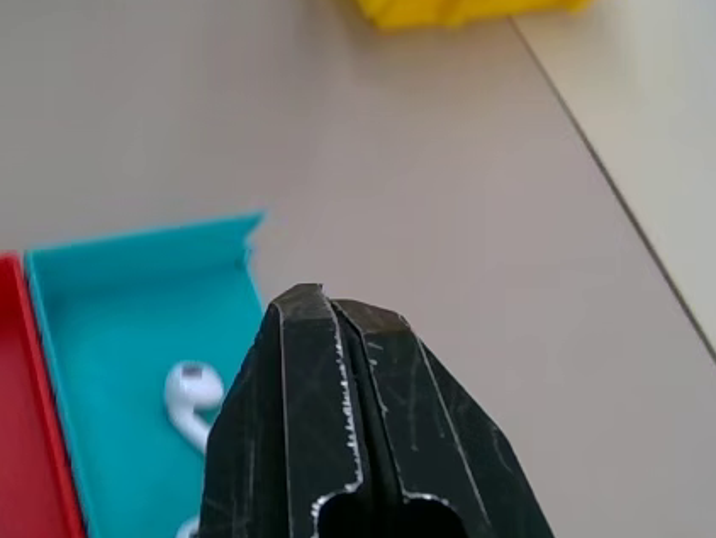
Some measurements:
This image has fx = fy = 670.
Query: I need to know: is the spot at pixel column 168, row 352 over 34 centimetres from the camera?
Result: No
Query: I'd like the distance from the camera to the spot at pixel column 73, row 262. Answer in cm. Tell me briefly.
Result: 17.8 centimetres.
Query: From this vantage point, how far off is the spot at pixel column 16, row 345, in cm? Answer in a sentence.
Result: I'd estimate 18.5 centimetres.
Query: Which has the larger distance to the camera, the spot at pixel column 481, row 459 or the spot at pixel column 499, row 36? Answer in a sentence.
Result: I think the spot at pixel column 499, row 36.
